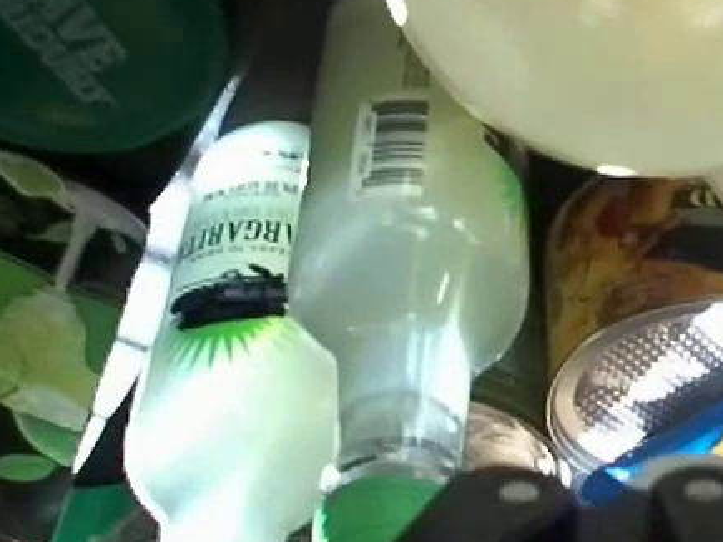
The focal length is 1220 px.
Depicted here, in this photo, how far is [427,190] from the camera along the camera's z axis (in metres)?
0.24

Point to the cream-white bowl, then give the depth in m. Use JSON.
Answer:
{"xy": [668, 64], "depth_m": 0.259}

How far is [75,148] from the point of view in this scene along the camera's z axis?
0.35m

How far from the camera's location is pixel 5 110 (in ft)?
1.12

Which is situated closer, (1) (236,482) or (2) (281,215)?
(1) (236,482)

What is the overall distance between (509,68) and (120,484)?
9.95 inches

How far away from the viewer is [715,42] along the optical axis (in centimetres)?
25.9

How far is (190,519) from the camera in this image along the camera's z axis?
0.27 meters

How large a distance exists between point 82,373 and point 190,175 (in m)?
0.07

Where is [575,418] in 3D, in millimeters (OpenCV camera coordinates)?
(58, 40, 330)

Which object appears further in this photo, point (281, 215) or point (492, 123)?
point (281, 215)

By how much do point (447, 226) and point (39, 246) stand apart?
141 mm

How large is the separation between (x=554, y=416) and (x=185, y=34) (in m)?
0.14

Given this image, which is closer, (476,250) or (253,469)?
(476,250)

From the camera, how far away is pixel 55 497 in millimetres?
302

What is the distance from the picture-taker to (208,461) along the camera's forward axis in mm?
275

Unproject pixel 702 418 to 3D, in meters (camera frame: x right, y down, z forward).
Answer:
(0.092, 0.040, 0.322)

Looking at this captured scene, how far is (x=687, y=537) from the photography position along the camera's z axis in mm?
109
